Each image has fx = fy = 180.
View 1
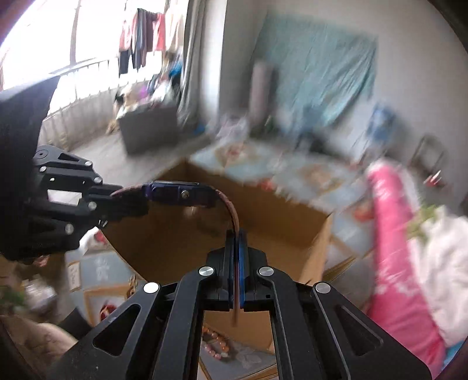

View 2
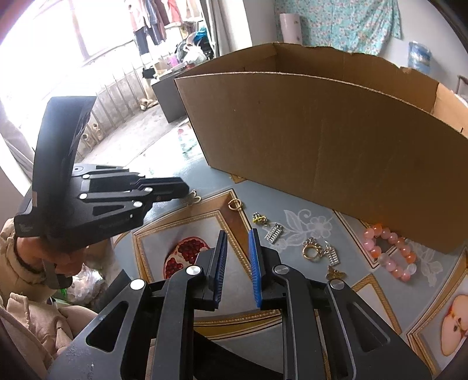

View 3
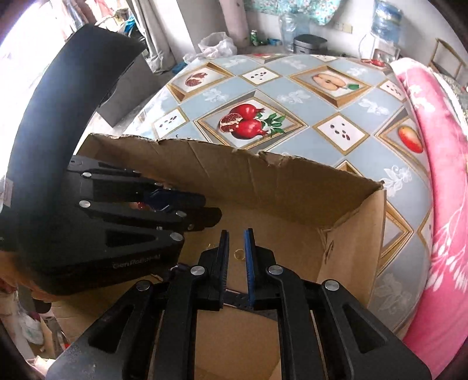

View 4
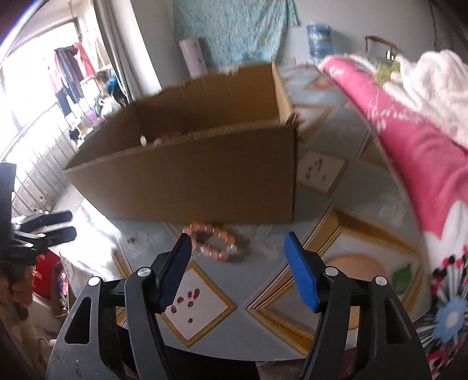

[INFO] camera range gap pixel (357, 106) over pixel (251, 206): 0.15 metres
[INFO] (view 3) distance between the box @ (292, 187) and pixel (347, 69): 0.39 metres
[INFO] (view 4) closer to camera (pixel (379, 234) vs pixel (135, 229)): pixel (379, 234)
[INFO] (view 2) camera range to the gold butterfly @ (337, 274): 0.11 metres
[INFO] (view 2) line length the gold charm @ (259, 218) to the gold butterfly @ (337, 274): 0.08 metres
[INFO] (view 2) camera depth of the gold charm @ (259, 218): 0.15 metres
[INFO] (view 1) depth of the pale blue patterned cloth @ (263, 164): 0.52 metres
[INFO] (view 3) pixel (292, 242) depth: 0.18 metres
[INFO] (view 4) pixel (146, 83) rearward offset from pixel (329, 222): 1.25 metres
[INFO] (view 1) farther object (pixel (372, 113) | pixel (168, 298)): pixel (372, 113)
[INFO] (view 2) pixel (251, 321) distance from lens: 0.10 metres
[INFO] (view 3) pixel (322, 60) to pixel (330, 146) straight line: 0.29 metres
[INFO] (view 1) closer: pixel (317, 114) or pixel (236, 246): pixel (236, 246)
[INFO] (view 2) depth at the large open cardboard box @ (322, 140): 0.09 metres
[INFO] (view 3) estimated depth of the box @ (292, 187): 0.12 metres
